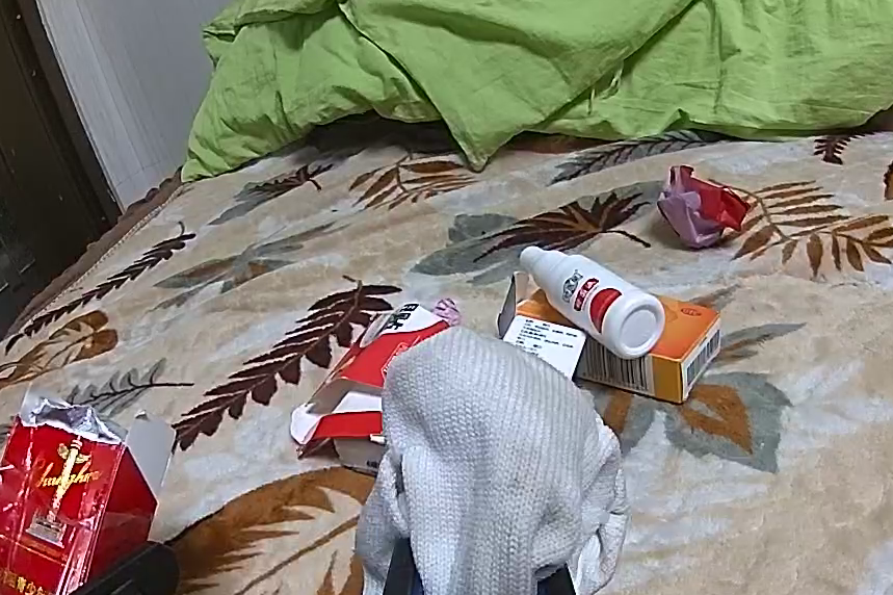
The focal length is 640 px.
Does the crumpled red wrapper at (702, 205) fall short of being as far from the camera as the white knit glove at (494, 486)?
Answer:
no
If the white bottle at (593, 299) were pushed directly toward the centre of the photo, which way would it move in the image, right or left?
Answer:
left
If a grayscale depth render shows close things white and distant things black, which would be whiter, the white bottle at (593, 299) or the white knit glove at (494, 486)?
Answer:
the white knit glove
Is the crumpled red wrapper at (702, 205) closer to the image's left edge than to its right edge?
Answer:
no
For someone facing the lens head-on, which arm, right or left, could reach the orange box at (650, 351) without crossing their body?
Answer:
left
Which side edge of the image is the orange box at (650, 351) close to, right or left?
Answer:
right
